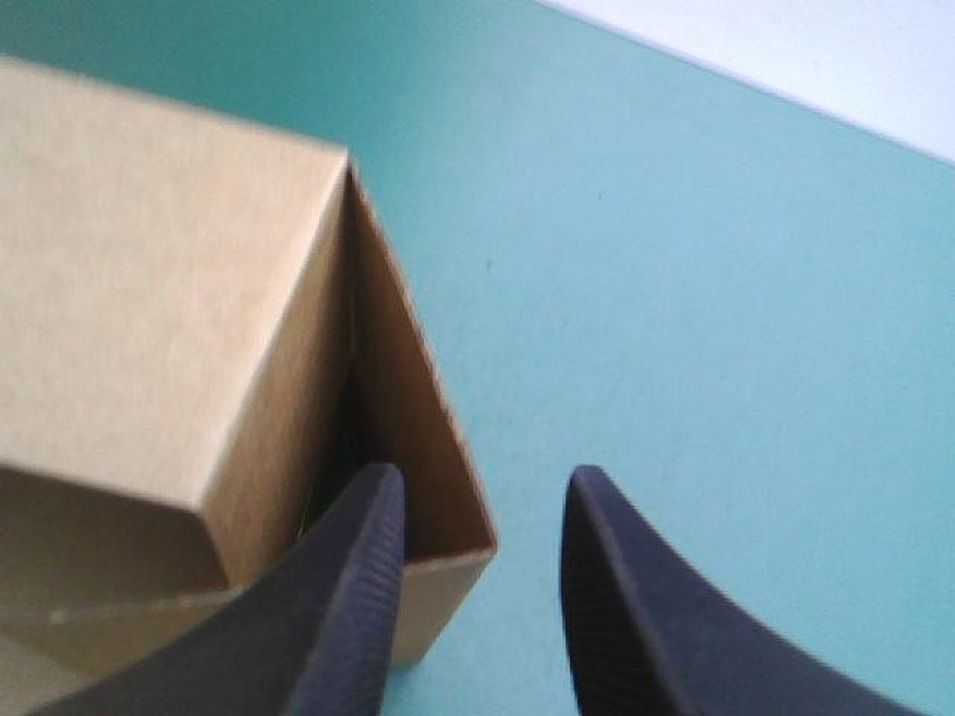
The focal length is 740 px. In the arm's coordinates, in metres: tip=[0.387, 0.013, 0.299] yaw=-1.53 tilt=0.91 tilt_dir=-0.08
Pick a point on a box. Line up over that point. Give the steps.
Box: pixel (206, 313)
Where the gripper would land: (391, 667)
Offset right in the picture: about -0.056 m
Offset up in the picture: about 0.045 m
Picture right, in the arm's axes = (cos(yaw), sin(yaw)) = (cos(-1.53), sin(-1.53)) = (0.041, -0.999)
Picture up, in the arm's axes = (-sin(yaw), cos(yaw)) = (0.999, 0.041)
Move = offset right * picture right + offset up * picture up = -0.056 * (0.041, -0.999) + 0.045 * (0.999, 0.041) = (0.043, 0.058) m
New position = tip + move = (0.387, 0.013) + (0.043, 0.058) = (0.430, 0.071) m
Length of the move = sqrt(0.043^2 + 0.058^2) = 0.072 m
Lined up to begin with (within 0.02 m)? 0.072 >= 0.02, so no
